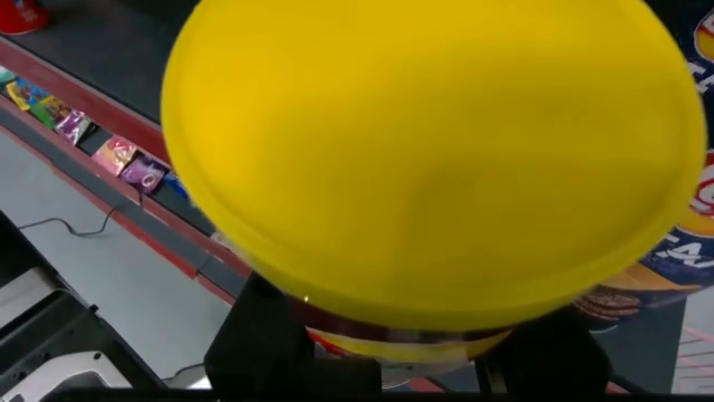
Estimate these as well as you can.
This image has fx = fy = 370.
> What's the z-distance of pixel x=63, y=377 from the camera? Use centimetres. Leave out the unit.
39.6
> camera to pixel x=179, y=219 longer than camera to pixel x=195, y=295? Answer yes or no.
No.
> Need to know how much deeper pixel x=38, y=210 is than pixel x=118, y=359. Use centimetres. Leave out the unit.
99.6
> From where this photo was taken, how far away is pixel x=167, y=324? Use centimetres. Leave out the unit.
116.5
